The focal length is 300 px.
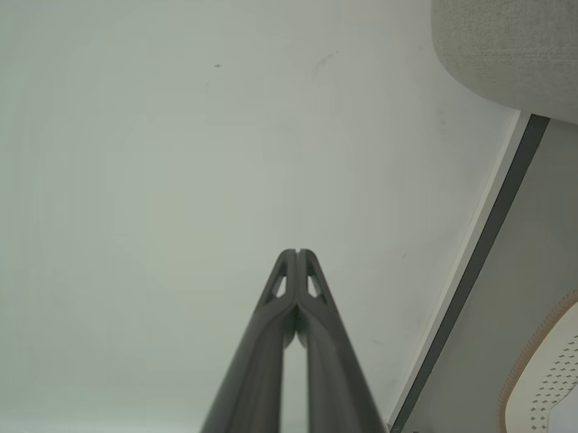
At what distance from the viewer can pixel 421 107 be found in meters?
0.511

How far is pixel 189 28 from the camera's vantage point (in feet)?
1.532

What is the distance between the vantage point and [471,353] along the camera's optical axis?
67.1 centimetres

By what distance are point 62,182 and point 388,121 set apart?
0.604 m

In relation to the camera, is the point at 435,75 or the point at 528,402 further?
the point at 435,75

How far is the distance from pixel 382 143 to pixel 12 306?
2.923ft

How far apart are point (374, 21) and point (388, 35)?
0.031 metres

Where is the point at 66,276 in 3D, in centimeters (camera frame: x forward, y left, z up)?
(63.9, 48.3, -13.0)

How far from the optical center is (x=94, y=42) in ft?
1.556

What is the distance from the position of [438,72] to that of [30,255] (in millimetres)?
862

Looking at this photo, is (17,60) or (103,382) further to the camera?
(103,382)

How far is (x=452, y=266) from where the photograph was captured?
64.1 cm

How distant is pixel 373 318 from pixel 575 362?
1.314ft

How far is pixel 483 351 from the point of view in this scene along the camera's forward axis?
0.633 meters

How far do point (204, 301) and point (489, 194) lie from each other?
2.127 ft

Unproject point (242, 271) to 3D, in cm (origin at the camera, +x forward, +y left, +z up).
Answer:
(64.2, 10.1, -12.1)

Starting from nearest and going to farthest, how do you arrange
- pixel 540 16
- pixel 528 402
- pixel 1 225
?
pixel 540 16 → pixel 528 402 → pixel 1 225

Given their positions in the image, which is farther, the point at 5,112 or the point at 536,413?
the point at 5,112

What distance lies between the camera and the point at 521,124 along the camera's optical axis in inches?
20.34

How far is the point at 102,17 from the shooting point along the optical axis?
0.461m

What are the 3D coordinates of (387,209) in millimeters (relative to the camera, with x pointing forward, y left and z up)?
(585, -197, 14)

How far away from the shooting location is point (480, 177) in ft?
1.838

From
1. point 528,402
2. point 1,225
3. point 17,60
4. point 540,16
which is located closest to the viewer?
point 540,16
